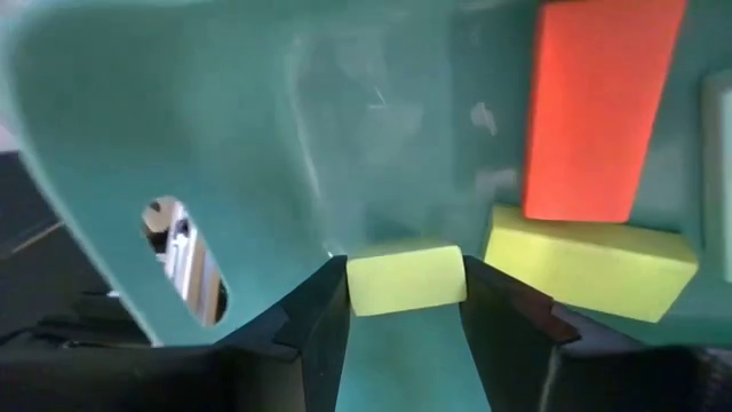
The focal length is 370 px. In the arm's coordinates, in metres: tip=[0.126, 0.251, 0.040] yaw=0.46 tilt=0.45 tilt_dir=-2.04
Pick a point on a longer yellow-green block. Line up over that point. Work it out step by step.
Longer yellow-green block: at (589, 269)
Spot straight below the gripper: (410, 270)
Offset right in the picture ~ 0.053 m
Offset up in the picture ~ -0.010 m
Picture right, in the arm's axes = (cos(yaw), sin(yaw)) = (cos(0.46), sin(0.46)) = (0.896, 0.444)
Picture up, in the arm's axes = (-sin(yaw), cos(yaw)) = (-0.444, 0.896)
Move = offset right * picture right + offset up * picture up = 0.053 * (0.896, 0.444) + (-0.010) * (-0.444, 0.896) = (0.052, 0.015) m
Goal = tip + move = (0.126, 0.251) + (0.052, 0.015) = (0.178, 0.266) m
Distance to move = sqrt(0.052**2 + 0.015**2) = 0.054 m
Lined up already (within 0.02 m)? 0.054 >= 0.02, so no
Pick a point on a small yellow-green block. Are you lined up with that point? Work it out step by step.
Small yellow-green block: at (406, 278)
Spot straight below the gripper: (410, 270)
Offset right in the picture ~ 0.003 m
Offset up in the picture ~ 0.010 m (as if seen from straight overhead; perspective puts the point's pixel below the landing spot)
Picture right, in the arm's axes = (cos(yaw), sin(yaw)) = (cos(0.46), sin(0.46)) = (0.896, 0.444)
Picture up, in the arm's axes = (-sin(yaw), cos(yaw)) = (-0.444, 0.896)
Move = offset right * picture right + offset up * picture up = 0.003 * (0.896, 0.444) + 0.010 * (-0.444, 0.896) = (-0.002, 0.010) m
Goal = tip + move = (0.126, 0.251) + (-0.002, 0.010) = (0.124, 0.261) m
Distance to move = sqrt((-0.002)**2 + 0.010**2) = 0.010 m
Lined up (within 0.02 m)? 0.010 < 0.02, so yes
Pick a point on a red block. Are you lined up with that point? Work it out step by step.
Red block: at (595, 109)
Spot straight below the gripper: (410, 270)
Offset right in the picture ~ 0.038 m
Offset up in the picture ~ 0.045 m
Picture right, in the arm's axes = (cos(yaw), sin(yaw)) = (cos(0.46), sin(0.46)) = (0.896, 0.444)
Picture up, in the arm's axes = (-sin(yaw), cos(yaw)) = (-0.444, 0.896)
Move = offset right * picture right + offset up * picture up = 0.038 * (0.896, 0.444) + 0.045 * (-0.444, 0.896) = (0.014, 0.057) m
Goal = tip + move = (0.126, 0.251) + (0.014, 0.057) = (0.140, 0.308) m
Distance to move = sqrt(0.014**2 + 0.057**2) = 0.059 m
Lined up (within 0.02 m)? 0.059 >= 0.02, so no
